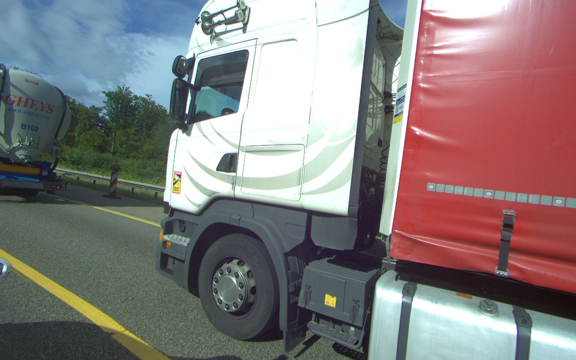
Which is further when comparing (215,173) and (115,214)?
(115,214)

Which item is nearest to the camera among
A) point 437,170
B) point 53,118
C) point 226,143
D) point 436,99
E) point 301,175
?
point 436,99

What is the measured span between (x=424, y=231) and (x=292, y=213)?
108 cm

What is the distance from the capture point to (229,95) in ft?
9.72

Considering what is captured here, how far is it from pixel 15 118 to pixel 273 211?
937 cm

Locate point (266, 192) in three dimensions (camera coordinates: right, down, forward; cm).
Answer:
(-21, 4, 272)

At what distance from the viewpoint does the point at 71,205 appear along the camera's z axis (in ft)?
31.6

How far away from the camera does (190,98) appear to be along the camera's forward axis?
10.2 feet

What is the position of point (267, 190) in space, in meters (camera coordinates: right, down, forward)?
(-0.20, 0.02, 2.71)

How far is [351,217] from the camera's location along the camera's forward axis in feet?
7.52

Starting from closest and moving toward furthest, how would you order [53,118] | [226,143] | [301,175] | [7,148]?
[301,175] < [226,143] < [7,148] < [53,118]

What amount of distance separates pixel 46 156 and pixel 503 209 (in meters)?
11.6

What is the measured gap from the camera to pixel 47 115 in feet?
28.6

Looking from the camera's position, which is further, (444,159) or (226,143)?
(226,143)

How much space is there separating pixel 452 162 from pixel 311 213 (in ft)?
3.83

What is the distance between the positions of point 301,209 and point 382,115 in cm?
98

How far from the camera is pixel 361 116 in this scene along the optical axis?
7.57 ft

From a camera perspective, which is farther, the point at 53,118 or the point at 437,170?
the point at 53,118

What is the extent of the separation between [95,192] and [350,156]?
16225mm

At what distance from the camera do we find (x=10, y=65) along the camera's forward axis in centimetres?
861

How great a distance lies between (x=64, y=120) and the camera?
9285mm

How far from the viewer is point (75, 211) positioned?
8569 millimetres

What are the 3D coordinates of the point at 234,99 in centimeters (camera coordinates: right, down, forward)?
(-54, -83, 288)
